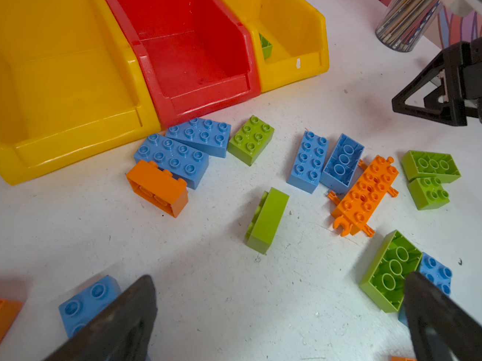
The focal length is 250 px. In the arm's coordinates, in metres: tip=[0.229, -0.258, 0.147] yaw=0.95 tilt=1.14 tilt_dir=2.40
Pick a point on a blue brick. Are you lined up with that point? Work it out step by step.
Blue brick: pixel (176, 157)
Where the gripper would land if it went straight down: (234, 322)
Error right in the picture ~ -0.071 m
Error up in the picture ~ 0.124 m
Picture right, in the arm's axes = (cos(yaw), sin(yaw)) = (cos(0.95), sin(0.95)) = (0.582, 0.813)
Picture up, in the arm's axes = (-sin(yaw), cos(yaw)) = (-0.813, 0.582)
Move = error right * picture right + error up * picture up = -0.071 * (0.582, 0.813) + 0.124 * (-0.813, 0.582) = (-0.142, 0.014) m
New position = tip + move = (0.229, -0.258) + (-0.142, 0.014) = (0.087, -0.244) m
Length of the move = sqrt((-0.142)**2 + 0.014**2) = 0.143 m
Lined up (within 0.02 m)? 0.143 >= 0.02, so no
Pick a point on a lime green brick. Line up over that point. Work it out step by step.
Lime green brick: pixel (397, 260)
Where the gripper would land if it went straight down: (234, 322)
Error right in the picture ~ 0.148 m
Error up in the picture ~ 0.047 m
Picture right, in the arm's axes = (cos(yaw), sin(yaw)) = (cos(0.95), sin(0.95)) = (0.582, 0.813)
Picture up, in the arm's axes = (-sin(yaw), cos(yaw)) = (-0.813, 0.582)
Move = error right * picture right + error up * picture up = 0.148 * (0.582, 0.813) + 0.047 * (-0.813, 0.582) = (0.048, 0.148) m
New position = tip + move = (0.229, -0.258) + (0.048, 0.148) = (0.277, -0.110) m
Length of the move = sqrt(0.048**2 + 0.148**2) = 0.156 m
Lined up before the move (within 0.02 m)? 0.156 >= 0.02, so no
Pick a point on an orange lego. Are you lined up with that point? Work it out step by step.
Orange lego: pixel (154, 185)
Where the gripper would land if it went straight down: (234, 322)
Error right in the picture ~ -0.082 m
Error up in the picture ~ 0.090 m
Picture right, in the arm's axes = (cos(yaw), sin(yaw)) = (cos(0.95), sin(0.95)) = (0.582, 0.813)
Picture up, in the arm's axes = (-sin(yaw), cos(yaw)) = (-0.813, 0.582)
Move = error right * picture right + error up * picture up = -0.082 * (0.582, 0.813) + 0.090 * (-0.813, 0.582) = (-0.121, -0.014) m
New position = tip + move = (0.229, -0.258) + (-0.121, -0.014) = (0.108, -0.272) m
Length of the move = sqrt((-0.121)**2 + (-0.014)**2) = 0.122 m
Lined up (within 0.02 m)? 0.122 >= 0.02, so no
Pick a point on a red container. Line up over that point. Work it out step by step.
Red container: pixel (189, 39)
Where the gripper would land if it went straight down: (234, 322)
Error right in the picture ~ -0.101 m
Error up in the picture ~ 0.331 m
Picture right, in the arm's axes = (cos(yaw), sin(yaw)) = (cos(0.95), sin(0.95)) = (0.582, 0.813)
Picture up, in the arm's axes = (-sin(yaw), cos(yaw)) = (-0.813, 0.582)
Move = error right * picture right + error up * picture up = -0.101 * (0.582, 0.813) + 0.331 * (-0.813, 0.582) = (-0.328, 0.111) m
New position = tip + move = (0.229, -0.258) + (-0.328, 0.111) = (-0.099, -0.147) m
Length of the move = sqrt((-0.328)**2 + 0.111**2) = 0.346 m
Lined up before the move (within 0.02 m)? 0.346 >= 0.02, so no
